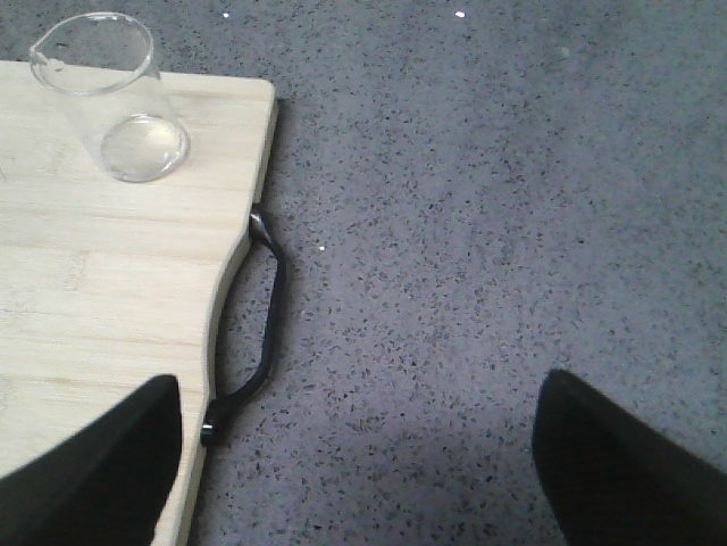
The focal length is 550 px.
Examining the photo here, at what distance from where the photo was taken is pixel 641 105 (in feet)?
1.09

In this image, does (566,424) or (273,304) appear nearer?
(566,424)

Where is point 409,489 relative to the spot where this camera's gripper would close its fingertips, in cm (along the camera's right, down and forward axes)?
(1.6, 5.8, 10.2)

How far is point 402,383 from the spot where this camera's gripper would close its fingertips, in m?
0.13

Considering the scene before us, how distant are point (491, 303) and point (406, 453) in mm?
81

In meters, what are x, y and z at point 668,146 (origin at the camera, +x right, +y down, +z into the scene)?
(0.170, -0.065, 0.316)

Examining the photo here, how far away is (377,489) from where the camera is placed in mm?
219

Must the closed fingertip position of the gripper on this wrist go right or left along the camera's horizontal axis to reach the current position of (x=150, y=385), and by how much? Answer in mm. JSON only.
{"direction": "left", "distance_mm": 42}

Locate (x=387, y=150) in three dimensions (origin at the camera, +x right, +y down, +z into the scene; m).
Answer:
(0.011, -0.061, 0.309)

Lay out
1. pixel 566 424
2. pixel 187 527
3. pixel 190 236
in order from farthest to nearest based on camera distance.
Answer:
pixel 190 236 → pixel 187 527 → pixel 566 424

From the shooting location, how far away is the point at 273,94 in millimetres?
303

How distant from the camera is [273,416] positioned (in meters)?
0.23

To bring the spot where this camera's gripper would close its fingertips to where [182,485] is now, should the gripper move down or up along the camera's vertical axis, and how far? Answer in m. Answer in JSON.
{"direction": "down", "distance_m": 0.048}

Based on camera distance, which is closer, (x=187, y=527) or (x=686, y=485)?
(x=686, y=485)

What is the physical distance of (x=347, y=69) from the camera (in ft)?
1.12

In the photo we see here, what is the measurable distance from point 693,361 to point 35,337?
282 mm

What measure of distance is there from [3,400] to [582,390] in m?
0.21

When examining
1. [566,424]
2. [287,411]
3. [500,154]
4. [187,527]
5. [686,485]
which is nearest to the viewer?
[686,485]

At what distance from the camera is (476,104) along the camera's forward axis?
0.33m

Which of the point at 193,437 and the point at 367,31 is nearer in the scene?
the point at 193,437

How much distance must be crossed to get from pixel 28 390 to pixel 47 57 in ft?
0.45

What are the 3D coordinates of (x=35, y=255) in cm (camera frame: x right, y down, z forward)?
(-14.7, -0.2, 24.9)

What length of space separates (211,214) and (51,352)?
0.09 m

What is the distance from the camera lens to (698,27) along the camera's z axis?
0.37 m

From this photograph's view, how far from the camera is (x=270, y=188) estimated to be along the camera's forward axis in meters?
0.29

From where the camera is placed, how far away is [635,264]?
276mm
